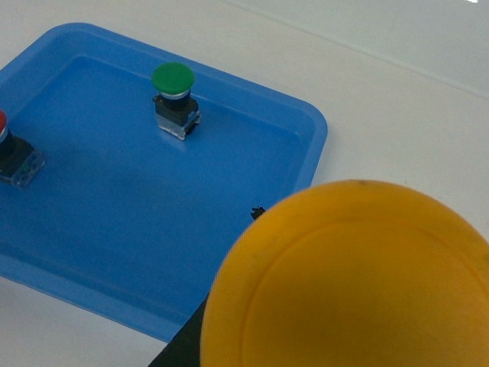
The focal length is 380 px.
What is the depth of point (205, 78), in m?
0.41
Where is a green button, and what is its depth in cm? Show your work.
Position in the image: (172, 79)
Opposite edges: (151, 78), (194, 78)
Size in the image = 194 − 151 = 43 px
Real size ≈ 3.6 cm
Distance from the camera = focal length × real size ÷ size in the image = 380 × 3.6 ÷ 43 = 31.8 cm
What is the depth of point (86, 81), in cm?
40.9
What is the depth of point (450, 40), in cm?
50.5
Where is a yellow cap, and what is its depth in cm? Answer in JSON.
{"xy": [357, 273], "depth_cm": 7.1}
